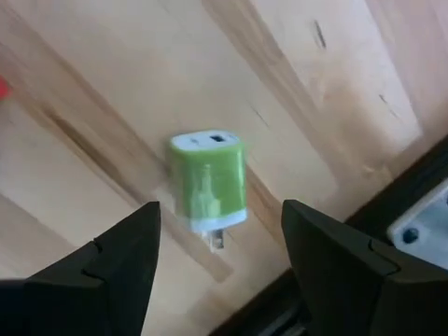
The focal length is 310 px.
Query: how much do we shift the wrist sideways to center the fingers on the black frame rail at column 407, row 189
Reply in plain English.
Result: For the black frame rail at column 407, row 189: 0.10 metres to the right.
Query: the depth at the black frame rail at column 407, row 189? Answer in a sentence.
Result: The camera is 0.17 metres from the black frame rail at column 407, row 189.
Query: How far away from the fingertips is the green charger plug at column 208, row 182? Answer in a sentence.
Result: The green charger plug at column 208, row 182 is 0.02 metres away.
